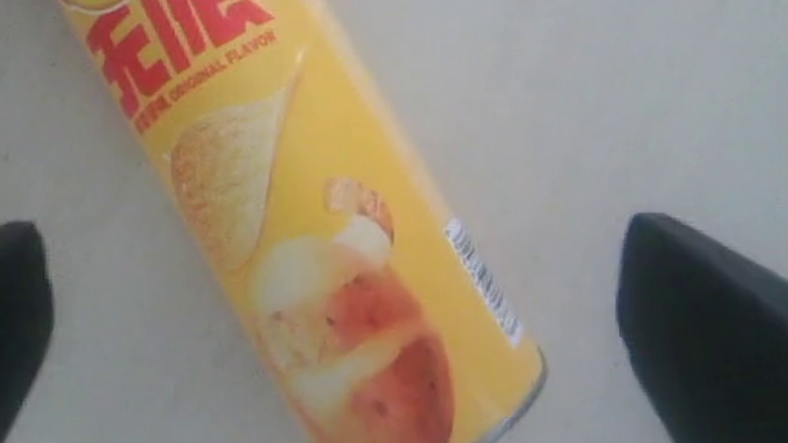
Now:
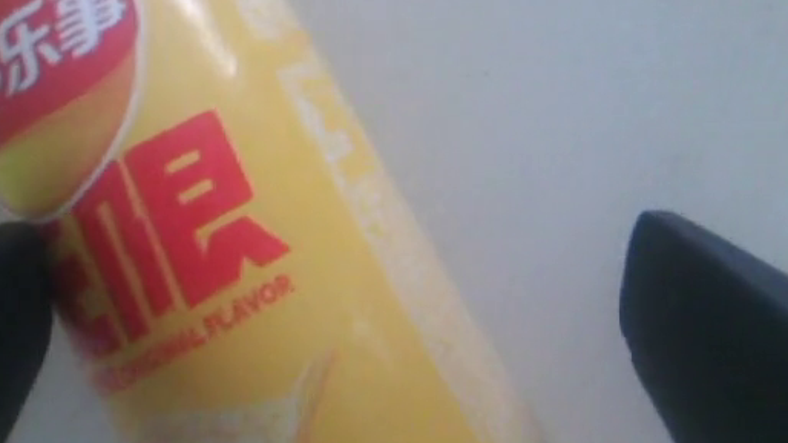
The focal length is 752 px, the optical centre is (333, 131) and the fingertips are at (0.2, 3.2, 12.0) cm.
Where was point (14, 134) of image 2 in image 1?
out of view
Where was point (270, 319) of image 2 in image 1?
[264, 54]
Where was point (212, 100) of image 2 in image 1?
out of view
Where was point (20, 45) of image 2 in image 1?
out of view
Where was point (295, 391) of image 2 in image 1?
[280, 92]
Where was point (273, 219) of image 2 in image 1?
[263, 1]
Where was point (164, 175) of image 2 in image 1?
out of view
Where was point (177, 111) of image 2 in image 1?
out of view
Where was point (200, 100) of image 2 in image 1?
out of view
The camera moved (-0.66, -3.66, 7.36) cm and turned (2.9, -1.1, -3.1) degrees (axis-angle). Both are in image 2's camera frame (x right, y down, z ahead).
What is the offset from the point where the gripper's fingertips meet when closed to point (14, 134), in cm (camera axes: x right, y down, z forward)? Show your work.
Match in image 1: out of view, so can't triangulate
Depth ≈ 11.0 cm
Right of the camera = (x - centre x) × depth / focal length = (14 - 333) × 11.0 / 752 = -4.7 cm
Down from the camera = (y - centre y) × depth / focal length = (134 - 131) × 11.0 / 752 = 0.0 cm
Offset = (right, down, depth) - fingertips = (-4.7, 0.0, 11.0) - (0.2, 3.2, 12.0) = (-4.9, -3.2, -1.0) cm
Between the fingers? no
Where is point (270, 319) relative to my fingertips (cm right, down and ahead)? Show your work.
Match in image 1: (264, 54)
Lens distortion: small
With the camera's turn undone = (264, 54) rotated by (-2.9, 1.1, 3.1) degrees = (282, 89)
Disparity in y = 89 - 319 = -230 px
Pixels from centre = 89 - 131 = -42 px
Depth = (focal length × move down - pixels from centre × move ahead) / disparity = (752 × (-3.66) - (-42) × 7.36) / (-230) = (-2752.32 - (-309.12)) / (-230) = -2443.2 / (-230) = 10.6 cm
Right of the camera = (x - centre x) × depth / focal length = (270 - 333) × 10.6 / 752 = -0.9 cm
Down from the camera = (y - centre y) × depth / focal length = (319 - 131) × 10.6 / 752 = 2.6 cm
Offset = (right, down, depth) - fingertips = (-0.9, 2.6, 10.6) - (0.2, 3.2, 12.0) = (-1.1, -0.6, -1.4) cm
Between the fingers? yes
